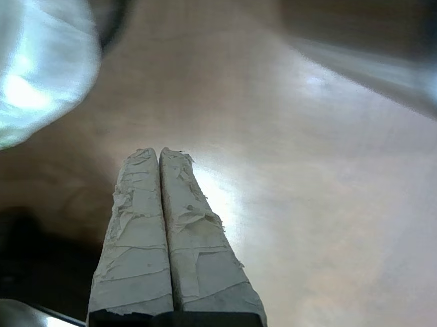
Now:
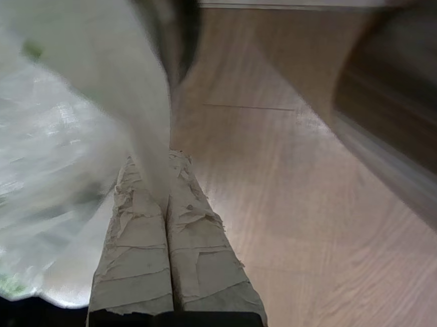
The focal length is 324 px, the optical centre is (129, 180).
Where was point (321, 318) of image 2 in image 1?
[326, 247]
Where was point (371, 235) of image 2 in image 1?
[354, 145]
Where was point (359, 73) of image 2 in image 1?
out of view
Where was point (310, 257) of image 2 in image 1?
[298, 182]
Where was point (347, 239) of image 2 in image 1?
[330, 154]
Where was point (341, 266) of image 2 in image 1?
[332, 185]
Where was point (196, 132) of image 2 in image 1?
[156, 70]
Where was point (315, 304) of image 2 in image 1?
[316, 233]
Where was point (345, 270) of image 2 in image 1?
[337, 189]
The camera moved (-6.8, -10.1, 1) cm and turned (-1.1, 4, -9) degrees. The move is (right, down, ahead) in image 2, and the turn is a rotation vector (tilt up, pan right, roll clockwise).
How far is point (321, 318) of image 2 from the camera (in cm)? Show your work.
Match in image 1: (326, 247)
Lens distortion: small
Without the rotation = (326, 247) rotated by (1.1, -4, 9) degrees = (284, 265)
Shift in y = 265 − 318 = -53 px
Pixels from centre = 265 − 180 = 85 px
Depth = (focal length × move down − pixels from centre × move ahead) ÷ shift = (324 × (-10.1) − 85 × 1) ÷ (-53) = (-3272.4 − 85) ÷ (-53) = -3357.4 ÷ (-53) = 63.3 cm
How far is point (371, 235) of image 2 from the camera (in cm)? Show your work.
Match in image 1: (354, 145)
Lens distortion: small
Without the rotation = (354, 145) rotated by (1.1, -4, 9) degrees = (325, 173)
Shift in y = 173 − 235 = -62 px
Pixels from centre = 173 − 180 = -7 px
Depth = (focal length × move down − pixels from centre × move ahead) ÷ shift = (324 × (-10.1) − (-7) × 1) ÷ (-62) = (-3272.4 − (-7)) ÷ (-62) = -3265.4 ÷ (-62) = 52.7 cm
